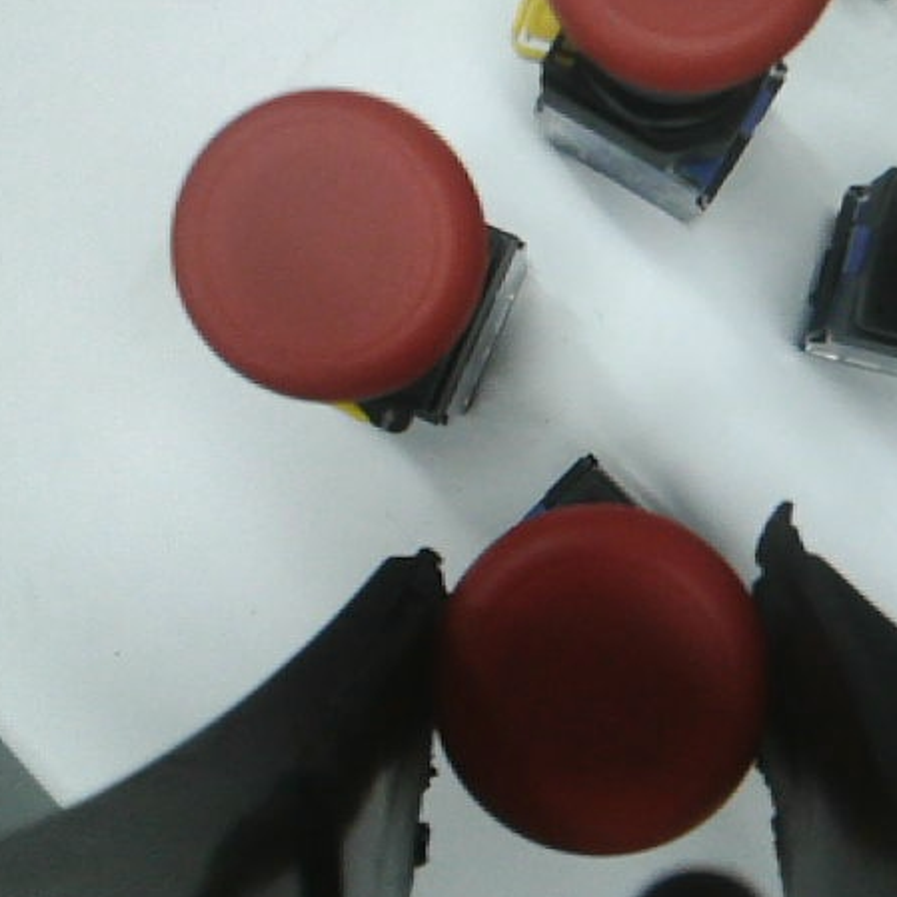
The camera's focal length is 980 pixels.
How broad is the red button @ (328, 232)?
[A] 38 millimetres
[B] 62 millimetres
A
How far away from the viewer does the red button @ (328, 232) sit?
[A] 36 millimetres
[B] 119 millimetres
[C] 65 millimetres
B
